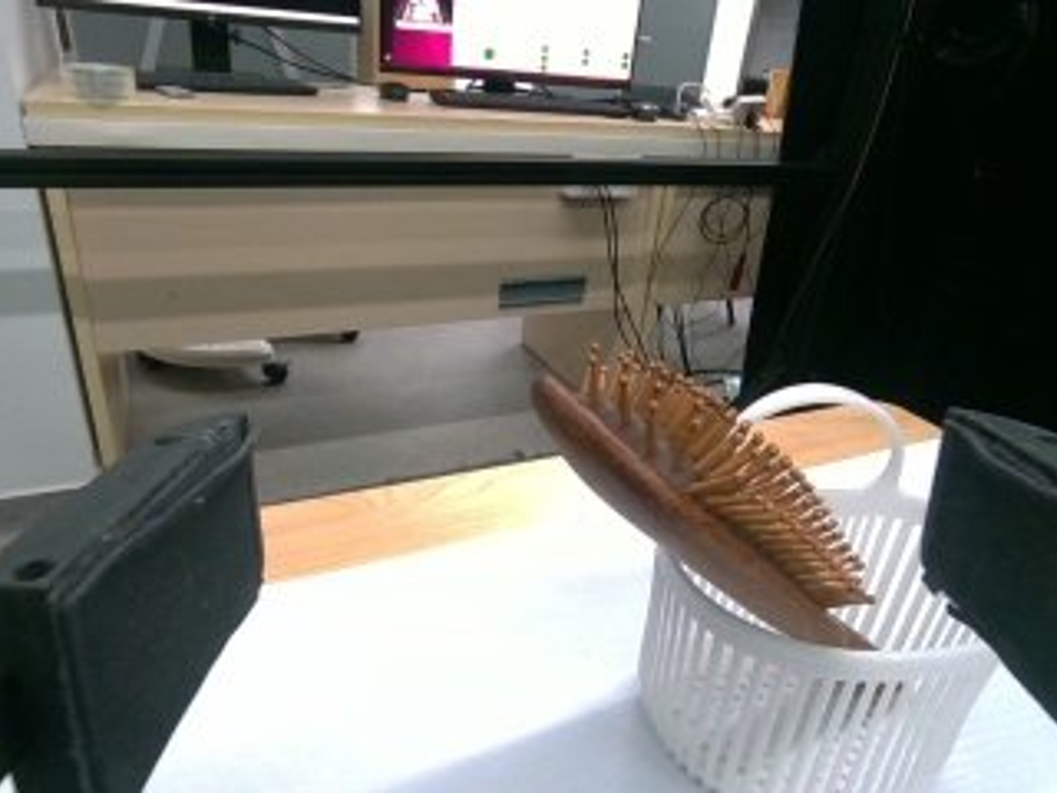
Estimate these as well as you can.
Compared with the spot now at the image centre, does the white basket at (787, 715) slip out of the picture earlier or later when the camera turns left?
earlier
Mirror this picture across its vertical midline: is the white basket at (787, 715) now right or left of centre?
left
